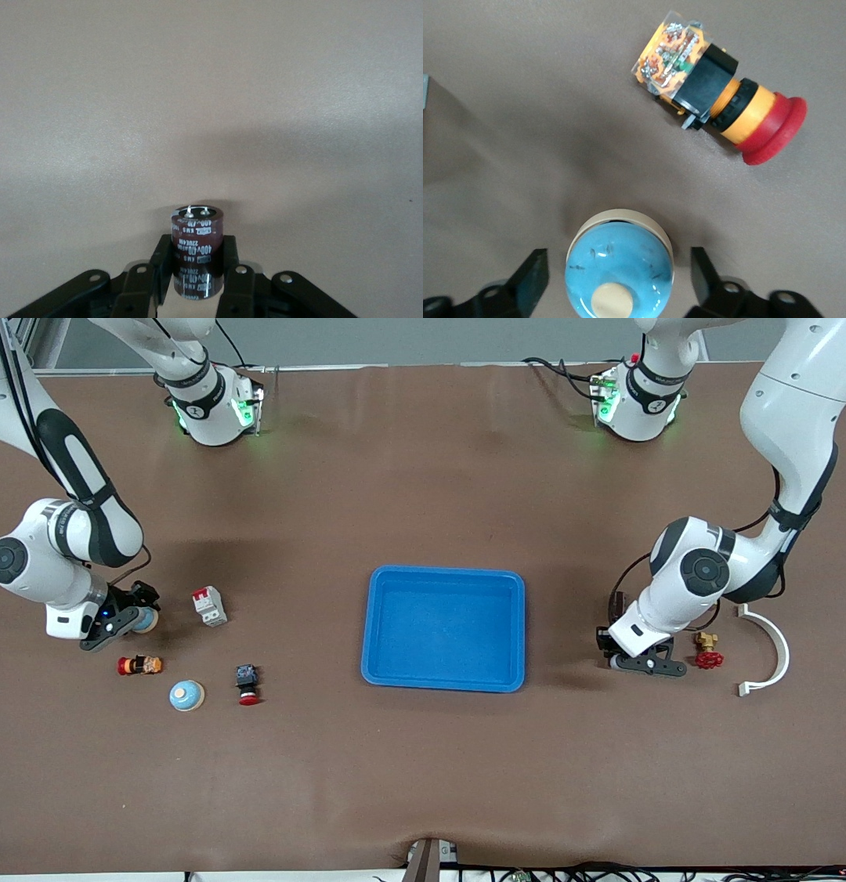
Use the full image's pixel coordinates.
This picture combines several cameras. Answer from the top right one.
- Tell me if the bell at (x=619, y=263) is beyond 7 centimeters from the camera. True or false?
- True
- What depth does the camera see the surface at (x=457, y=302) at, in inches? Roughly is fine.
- It's about 7 inches away.
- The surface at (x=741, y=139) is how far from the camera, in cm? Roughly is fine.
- I'd say 12 centimeters.
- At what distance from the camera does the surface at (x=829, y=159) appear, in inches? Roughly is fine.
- I'd estimate 6 inches.
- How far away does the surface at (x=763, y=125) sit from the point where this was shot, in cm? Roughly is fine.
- Maybe 11 centimeters.
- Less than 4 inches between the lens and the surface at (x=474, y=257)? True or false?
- False
